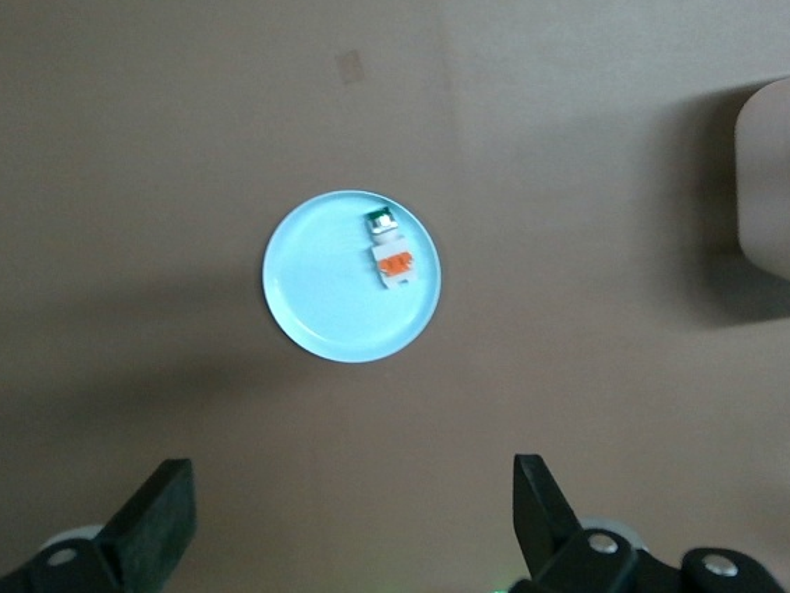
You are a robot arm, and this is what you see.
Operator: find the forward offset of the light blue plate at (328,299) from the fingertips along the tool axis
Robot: 0.417 m
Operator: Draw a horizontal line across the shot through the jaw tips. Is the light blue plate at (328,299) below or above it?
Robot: Above
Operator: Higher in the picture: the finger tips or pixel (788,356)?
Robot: Pixel (788,356)
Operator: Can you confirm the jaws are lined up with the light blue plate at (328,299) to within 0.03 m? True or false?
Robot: False
